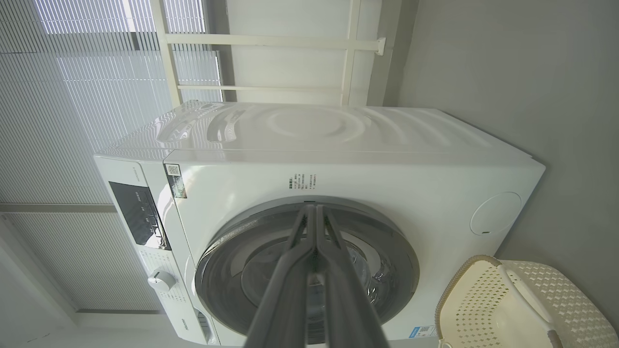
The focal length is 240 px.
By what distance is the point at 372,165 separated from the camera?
15.46 inches

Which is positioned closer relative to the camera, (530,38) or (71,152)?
(530,38)

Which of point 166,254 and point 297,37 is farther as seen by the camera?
point 297,37

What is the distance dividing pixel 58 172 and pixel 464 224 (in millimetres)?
2056

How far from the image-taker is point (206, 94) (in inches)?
44.10

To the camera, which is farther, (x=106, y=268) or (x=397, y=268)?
(x=106, y=268)

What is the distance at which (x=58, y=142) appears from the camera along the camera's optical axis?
1.276m

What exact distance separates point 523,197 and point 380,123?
326mm

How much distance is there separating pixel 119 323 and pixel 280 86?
2.388 m

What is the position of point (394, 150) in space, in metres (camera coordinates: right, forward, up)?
(0.167, 0.446, 0.046)

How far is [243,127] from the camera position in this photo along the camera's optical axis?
0.513 meters

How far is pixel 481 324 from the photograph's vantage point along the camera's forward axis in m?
0.529

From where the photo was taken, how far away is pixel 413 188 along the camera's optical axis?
41.7 cm

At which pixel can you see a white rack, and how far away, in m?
[347,49], 1.019 m

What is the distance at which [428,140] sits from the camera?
0.494m

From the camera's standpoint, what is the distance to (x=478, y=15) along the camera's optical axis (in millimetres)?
607

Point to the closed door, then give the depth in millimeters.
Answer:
(396, 251), 430 millimeters

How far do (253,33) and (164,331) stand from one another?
2303 mm

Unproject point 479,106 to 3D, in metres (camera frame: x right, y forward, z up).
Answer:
(0.457, 0.606, 0.179)
